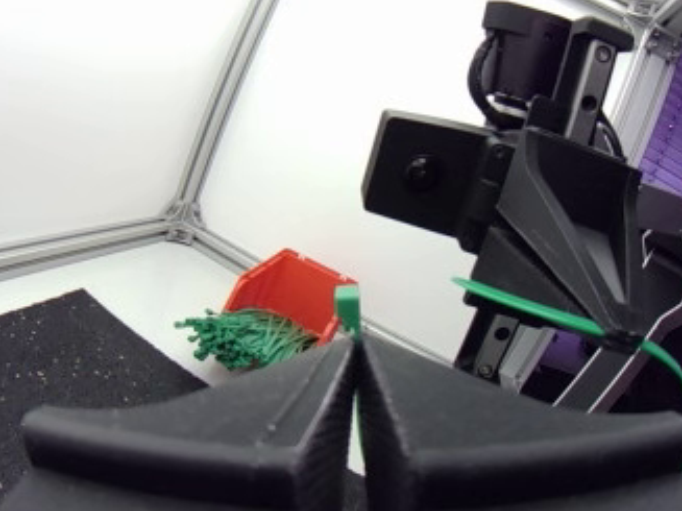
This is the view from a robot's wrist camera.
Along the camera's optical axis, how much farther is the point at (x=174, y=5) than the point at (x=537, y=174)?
roughly 53.6cm
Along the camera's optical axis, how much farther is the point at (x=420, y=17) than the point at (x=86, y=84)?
roughly 17.7cm
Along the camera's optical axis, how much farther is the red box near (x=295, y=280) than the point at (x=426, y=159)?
roughly 60.8cm
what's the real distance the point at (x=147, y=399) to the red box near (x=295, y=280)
roughly 35.5cm
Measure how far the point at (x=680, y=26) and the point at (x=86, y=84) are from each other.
roughly 94.0cm
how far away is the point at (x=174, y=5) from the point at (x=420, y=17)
roughly 44.1cm
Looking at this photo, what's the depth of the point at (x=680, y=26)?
roughly 54.8cm
